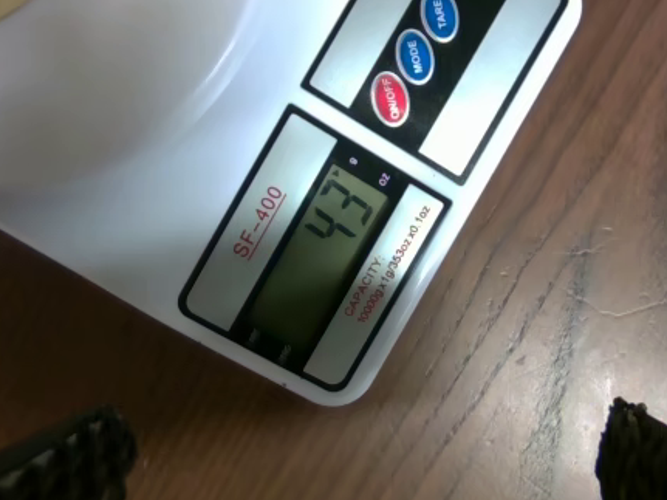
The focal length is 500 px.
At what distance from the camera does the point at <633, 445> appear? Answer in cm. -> Approximately 8.4 centimetres.
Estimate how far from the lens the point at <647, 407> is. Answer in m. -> It's about 0.161 metres away.
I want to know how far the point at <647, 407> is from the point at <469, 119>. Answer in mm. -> It's about 114 millimetres.
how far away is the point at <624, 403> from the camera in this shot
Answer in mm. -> It's about 156 millimetres away.
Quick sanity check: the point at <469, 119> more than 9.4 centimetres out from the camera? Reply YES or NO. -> YES.
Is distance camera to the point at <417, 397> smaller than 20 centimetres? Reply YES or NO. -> YES.
